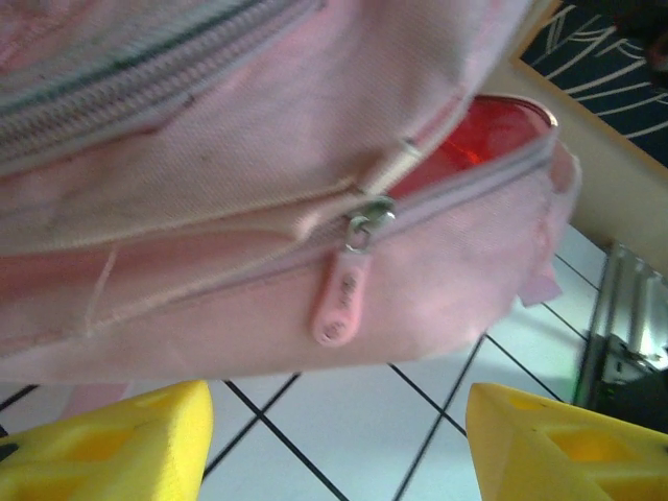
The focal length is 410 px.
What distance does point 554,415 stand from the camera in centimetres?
7.4

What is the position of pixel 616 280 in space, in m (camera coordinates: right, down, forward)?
(0.371, 0.036, 0.533)

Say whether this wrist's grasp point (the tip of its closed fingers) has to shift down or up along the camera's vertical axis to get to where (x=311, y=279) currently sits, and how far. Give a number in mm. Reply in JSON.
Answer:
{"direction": "up", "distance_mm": 27}

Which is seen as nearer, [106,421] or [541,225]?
[106,421]

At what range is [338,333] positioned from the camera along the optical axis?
0.122 meters

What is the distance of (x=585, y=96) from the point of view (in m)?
0.544

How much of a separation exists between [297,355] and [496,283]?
0.077m

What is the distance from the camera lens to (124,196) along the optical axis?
9.2 centimetres

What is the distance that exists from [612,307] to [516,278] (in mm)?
430

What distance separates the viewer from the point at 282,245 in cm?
9.9

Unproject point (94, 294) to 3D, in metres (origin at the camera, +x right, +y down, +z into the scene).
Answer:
(-0.061, 0.011, 0.105)

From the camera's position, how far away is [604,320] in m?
0.467

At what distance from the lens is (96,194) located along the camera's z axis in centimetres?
9.3

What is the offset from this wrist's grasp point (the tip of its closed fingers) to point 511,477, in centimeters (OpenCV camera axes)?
(3.1, 0.7, -1.9)

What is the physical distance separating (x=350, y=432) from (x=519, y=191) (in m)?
0.201

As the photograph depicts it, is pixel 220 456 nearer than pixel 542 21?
Yes

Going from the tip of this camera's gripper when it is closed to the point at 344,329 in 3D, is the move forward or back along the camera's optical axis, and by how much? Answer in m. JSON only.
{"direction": "forward", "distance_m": 0.028}

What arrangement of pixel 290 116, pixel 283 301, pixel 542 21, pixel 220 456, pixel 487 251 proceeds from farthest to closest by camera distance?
1. pixel 542 21
2. pixel 220 456
3. pixel 487 251
4. pixel 283 301
5. pixel 290 116

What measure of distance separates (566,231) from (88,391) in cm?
57.1

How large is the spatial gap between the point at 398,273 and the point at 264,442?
0.588 feet

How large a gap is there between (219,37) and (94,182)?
0.140 feet

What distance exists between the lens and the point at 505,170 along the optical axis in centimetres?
13.9

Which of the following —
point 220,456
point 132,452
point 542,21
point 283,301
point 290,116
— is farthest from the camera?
point 542,21

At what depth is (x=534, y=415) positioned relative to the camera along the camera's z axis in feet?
0.246

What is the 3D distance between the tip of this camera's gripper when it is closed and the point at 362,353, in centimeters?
3.8

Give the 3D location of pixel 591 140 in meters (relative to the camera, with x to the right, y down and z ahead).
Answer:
(0.356, -0.154, 0.562)

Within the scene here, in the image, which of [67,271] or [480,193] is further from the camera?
[480,193]
